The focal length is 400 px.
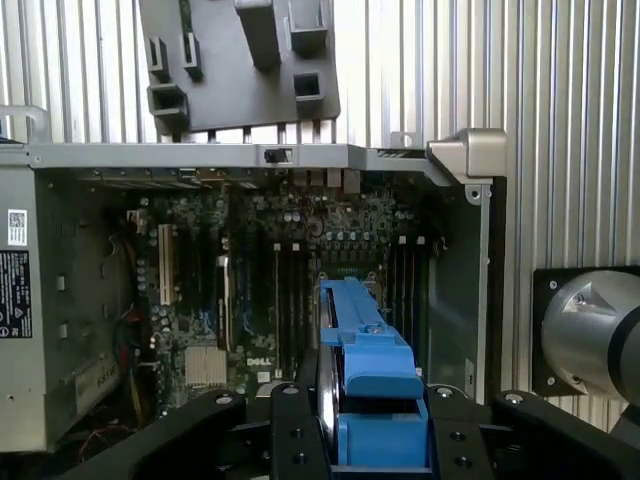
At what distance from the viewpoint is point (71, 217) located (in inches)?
12.76

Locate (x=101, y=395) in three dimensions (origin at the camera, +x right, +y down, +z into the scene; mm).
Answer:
(-208, 143, 375)

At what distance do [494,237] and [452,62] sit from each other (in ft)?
0.823

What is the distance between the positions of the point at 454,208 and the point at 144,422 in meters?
0.373

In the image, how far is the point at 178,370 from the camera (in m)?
0.445

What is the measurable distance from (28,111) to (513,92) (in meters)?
0.482

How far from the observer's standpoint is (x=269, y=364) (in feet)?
1.471

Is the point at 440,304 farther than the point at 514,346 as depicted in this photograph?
No

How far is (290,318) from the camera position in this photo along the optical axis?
445 millimetres

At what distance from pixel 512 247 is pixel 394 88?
0.236 metres

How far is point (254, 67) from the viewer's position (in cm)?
43.3

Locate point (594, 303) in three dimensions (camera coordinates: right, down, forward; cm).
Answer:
(30.7, 6.5, 43.7)

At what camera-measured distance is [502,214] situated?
0.998 ft

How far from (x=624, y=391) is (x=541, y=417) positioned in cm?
39.7

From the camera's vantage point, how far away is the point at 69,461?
14.17 inches

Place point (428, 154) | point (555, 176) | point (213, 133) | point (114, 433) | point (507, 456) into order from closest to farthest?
point (507, 456), point (428, 154), point (114, 433), point (213, 133), point (555, 176)

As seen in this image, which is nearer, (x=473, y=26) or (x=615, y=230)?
(x=473, y=26)

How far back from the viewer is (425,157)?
310mm

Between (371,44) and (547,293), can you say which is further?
(547,293)

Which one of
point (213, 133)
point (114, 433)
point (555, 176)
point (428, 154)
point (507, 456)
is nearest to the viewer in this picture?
point (507, 456)

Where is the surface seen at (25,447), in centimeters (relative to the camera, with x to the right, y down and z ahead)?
(-22.0, 15.1, 29.3)

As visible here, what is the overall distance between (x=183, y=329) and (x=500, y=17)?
509mm

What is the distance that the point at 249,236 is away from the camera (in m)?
0.439
